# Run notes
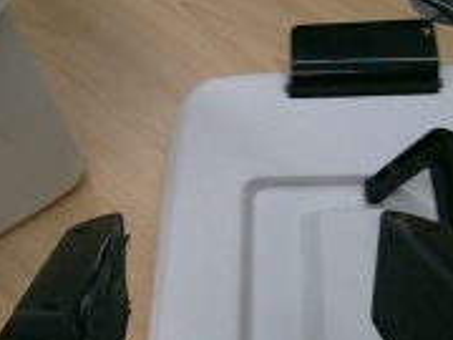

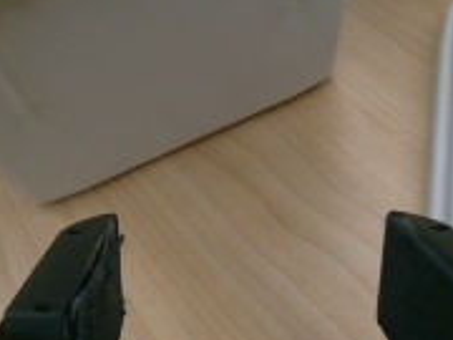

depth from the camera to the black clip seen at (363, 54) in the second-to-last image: 252 millimeters
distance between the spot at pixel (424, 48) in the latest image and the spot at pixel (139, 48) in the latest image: 146 millimeters
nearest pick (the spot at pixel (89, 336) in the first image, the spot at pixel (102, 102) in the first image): the spot at pixel (89, 336) in the first image
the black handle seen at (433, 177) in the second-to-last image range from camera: 193 millimeters
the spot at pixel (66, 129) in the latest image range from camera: 205 millimeters
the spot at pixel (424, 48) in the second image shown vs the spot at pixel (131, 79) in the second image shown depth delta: 68 millimeters
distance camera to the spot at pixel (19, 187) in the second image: 222 millimeters
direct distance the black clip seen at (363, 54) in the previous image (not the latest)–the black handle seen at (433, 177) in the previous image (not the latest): 81 millimeters
